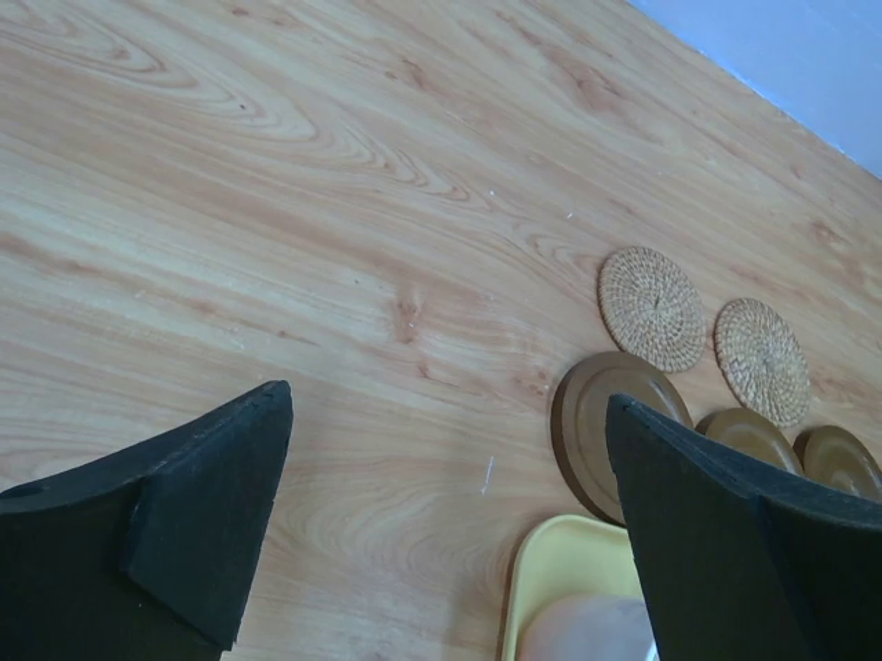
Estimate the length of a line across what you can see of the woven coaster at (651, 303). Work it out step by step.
Real span ≈ 9.4 cm
Opposite edges: (631, 247), (672, 370)
Span in pixels = √((672 − 631)² + (370 − 247)²) = 130 px
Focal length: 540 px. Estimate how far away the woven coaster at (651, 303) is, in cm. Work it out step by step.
Distance from the camera = focal length × real span ÷ span in pixels = 540 × 9.4 ÷ 130 = 39.0 cm
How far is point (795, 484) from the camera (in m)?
0.09
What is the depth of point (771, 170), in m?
0.55
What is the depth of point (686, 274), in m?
0.42
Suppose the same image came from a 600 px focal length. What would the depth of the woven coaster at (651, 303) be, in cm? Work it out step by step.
Distance from the camera = focal length × real span ÷ span in pixels = 600 × 9.4 ÷ 130 = 43.4 cm
